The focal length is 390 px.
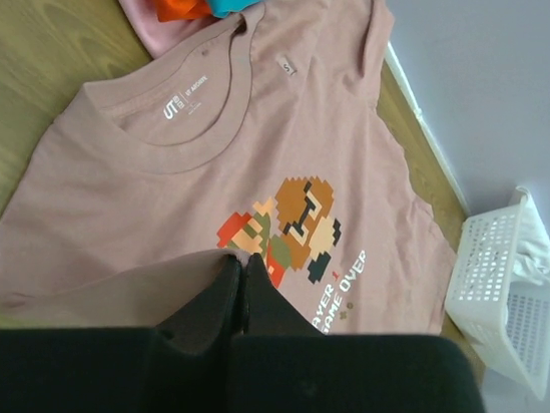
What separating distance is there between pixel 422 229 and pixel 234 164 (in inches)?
15.22

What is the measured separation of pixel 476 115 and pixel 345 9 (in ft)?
0.920

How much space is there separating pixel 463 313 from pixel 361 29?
46.7 centimetres

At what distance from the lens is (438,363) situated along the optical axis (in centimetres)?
3.2

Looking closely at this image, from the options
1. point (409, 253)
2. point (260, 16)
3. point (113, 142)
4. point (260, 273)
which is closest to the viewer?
point (260, 273)

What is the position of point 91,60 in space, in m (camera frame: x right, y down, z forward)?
(-0.126, -0.100, 0.266)

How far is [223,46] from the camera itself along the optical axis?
34.8 centimetres

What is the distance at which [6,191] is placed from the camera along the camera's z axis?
0.229m

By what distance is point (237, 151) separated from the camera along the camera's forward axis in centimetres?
35.8

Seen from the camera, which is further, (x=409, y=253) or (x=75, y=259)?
(x=409, y=253)

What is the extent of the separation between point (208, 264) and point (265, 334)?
2.79 inches

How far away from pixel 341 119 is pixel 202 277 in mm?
367

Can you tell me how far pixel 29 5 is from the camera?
0.240 m

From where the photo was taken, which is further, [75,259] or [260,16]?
[260,16]

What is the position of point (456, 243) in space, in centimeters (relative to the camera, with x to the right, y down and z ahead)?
(33.1, 6.7, 72.4)

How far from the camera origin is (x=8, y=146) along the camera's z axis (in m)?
0.230

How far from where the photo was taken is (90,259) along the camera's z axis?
26.3 cm

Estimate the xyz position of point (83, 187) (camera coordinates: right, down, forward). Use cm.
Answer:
(-13.0, -1.3, 26.1)

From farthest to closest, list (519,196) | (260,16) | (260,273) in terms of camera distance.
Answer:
(519,196) → (260,16) → (260,273)

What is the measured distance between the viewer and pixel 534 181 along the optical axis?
66.4 cm

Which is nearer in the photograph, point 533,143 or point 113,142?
point 113,142

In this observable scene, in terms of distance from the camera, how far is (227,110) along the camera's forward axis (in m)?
0.350
